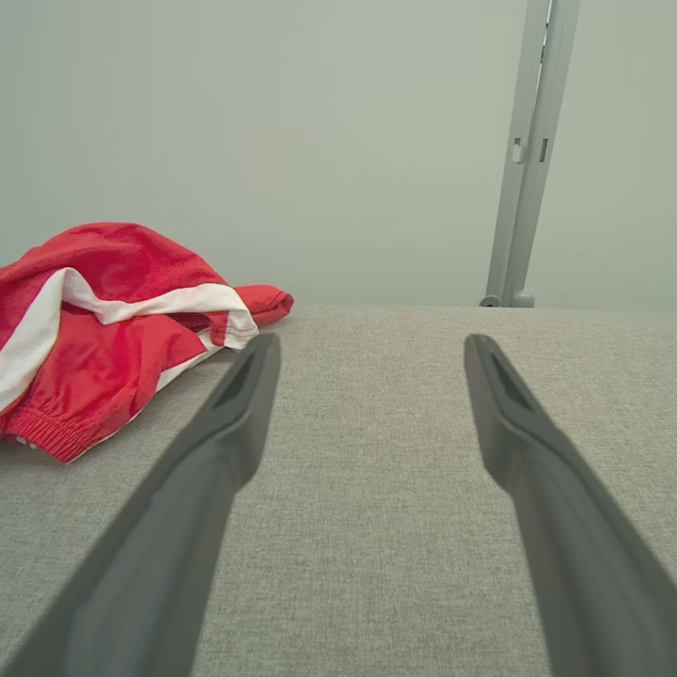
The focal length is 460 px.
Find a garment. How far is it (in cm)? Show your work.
Position in the image: (77, 339)
Edges: (28, 251), (137, 415)
Apparent size = sqrt((137 - 28)^2 + (415 - 251)^2) = 197 px
True size: about 12.9 cm
Distance from the camera = focal length * true size / apparent size = 460 * 12.9 / 197 = 30.1 cm
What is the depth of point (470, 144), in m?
0.702
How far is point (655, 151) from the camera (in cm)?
71.0
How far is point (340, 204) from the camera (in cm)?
74.1
